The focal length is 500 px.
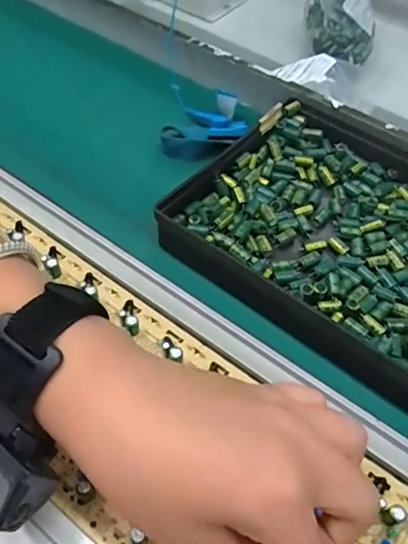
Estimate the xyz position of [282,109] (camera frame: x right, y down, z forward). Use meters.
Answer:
(0.061, -0.126, 0.391)

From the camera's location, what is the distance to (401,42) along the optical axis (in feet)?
2.281

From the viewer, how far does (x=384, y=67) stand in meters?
0.658

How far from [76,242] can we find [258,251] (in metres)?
0.127

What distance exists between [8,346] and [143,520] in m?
0.087

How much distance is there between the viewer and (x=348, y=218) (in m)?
0.355

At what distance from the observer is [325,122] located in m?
0.392

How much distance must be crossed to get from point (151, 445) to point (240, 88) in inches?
13.17

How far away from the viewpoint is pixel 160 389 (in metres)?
0.205

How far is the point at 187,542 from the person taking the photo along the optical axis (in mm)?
202

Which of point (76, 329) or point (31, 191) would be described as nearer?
point (76, 329)

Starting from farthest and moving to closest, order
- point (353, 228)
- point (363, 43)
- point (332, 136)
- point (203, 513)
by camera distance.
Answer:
point (363, 43), point (332, 136), point (353, 228), point (203, 513)

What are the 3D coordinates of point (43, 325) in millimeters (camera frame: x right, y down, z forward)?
(-66, 22, 204)

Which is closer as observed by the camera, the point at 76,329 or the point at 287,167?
the point at 76,329

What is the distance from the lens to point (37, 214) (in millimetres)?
361

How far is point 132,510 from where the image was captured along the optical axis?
0.657 ft

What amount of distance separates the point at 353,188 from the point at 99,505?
0.884 ft

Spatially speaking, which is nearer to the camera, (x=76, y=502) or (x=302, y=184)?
(x=76, y=502)

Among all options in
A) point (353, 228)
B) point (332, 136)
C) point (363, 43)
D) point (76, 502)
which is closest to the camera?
point (76, 502)

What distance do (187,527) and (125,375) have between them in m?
0.063

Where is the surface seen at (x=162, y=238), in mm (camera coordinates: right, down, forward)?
(-28, -22, 338)

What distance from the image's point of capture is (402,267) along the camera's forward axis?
33.1cm

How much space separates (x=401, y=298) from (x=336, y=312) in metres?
0.043
